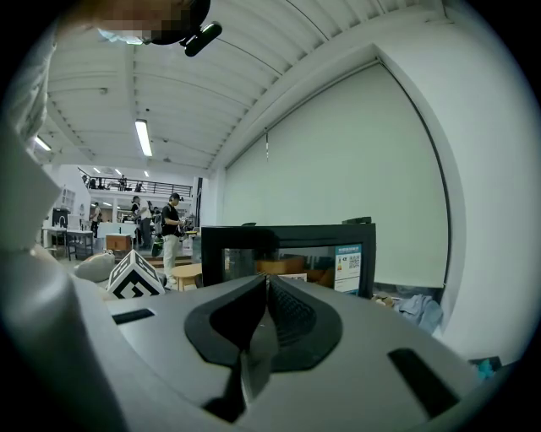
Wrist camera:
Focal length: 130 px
Which sits further from the lens, the surface at (235, 159) or the surface at (210, 179)?
=> the surface at (210, 179)
Give me the difference in range between the surface at (177, 178) and the surface at (212, 207), the first being farther. Roughly is fine. Don't use digits.
=> one hundred eleven centimetres
What's the z-distance of the surface at (190, 164) from the camera? Roughly is fine. Don't use digits.
=> three hundred forty centimetres
Give me the direct distance from the surface at (270, 211) to the surface at (177, 178). Roughly is fine. Don't use digits.
=> four hundred seventy-eight centimetres
How far back from the lens is the surface at (270, 211)? Roughly is fine. Don't use digits.
=> one hundred sixty-nine centimetres
Find the depth of the surface at (184, 135). Roughly is fine. Don't use digits.
=> two hundred sixteen centimetres
